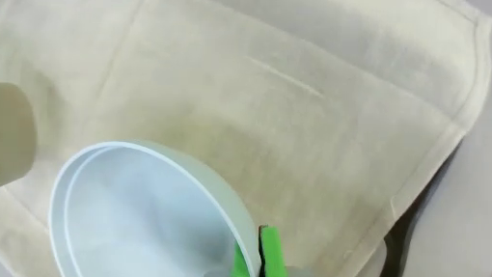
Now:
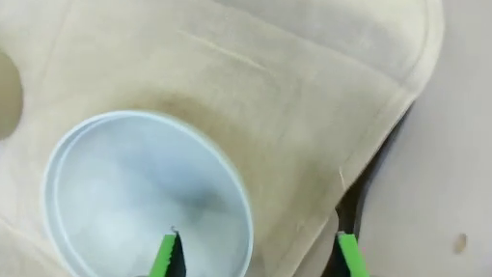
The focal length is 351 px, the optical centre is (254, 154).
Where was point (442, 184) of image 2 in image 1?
[484, 219]
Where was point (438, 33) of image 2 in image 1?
[488, 72]
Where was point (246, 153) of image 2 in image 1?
[300, 179]
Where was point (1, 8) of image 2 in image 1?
[61, 16]
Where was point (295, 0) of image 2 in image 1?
[358, 34]
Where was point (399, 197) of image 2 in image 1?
[443, 230]
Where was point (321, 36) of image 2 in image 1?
[381, 70]
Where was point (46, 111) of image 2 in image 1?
[102, 122]
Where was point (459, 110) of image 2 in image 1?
out of view
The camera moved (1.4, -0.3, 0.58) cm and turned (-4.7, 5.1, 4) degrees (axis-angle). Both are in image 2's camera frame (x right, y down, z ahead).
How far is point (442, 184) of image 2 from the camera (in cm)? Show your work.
In image 1: (484, 219)
Lens distortion: too large to triangulate
Depth ≈ 19.9 cm
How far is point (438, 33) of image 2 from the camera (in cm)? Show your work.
In image 1: (488, 72)
Lens distortion: too large to triangulate
Depth ≈ 17.3 cm
